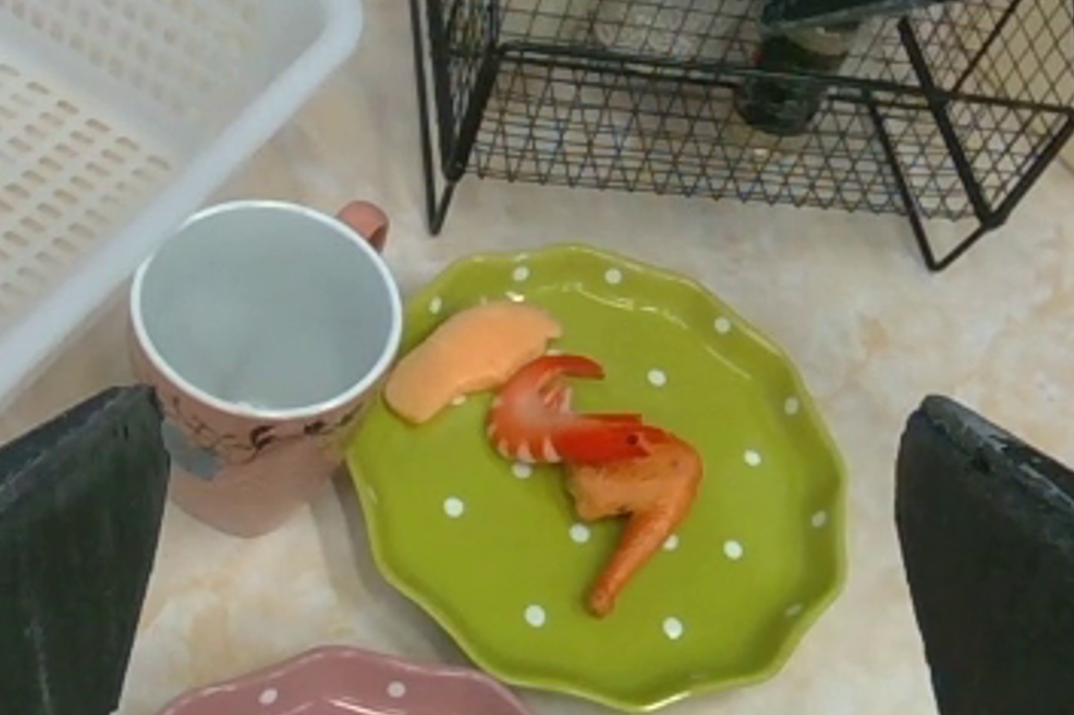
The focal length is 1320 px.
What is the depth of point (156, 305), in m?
0.407
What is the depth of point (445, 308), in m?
0.523
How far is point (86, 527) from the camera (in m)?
0.124
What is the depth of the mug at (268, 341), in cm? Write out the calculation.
Actual size ≈ 10.1 cm
Edge pixels: (243, 200), (299, 506)
Size in the image = √((299 - 243)² + (506 - 200)²) = 311 px
Distance from the camera = focal length × actual size / size in the image = 1320 × 10.1 / 311 = 42.9 cm
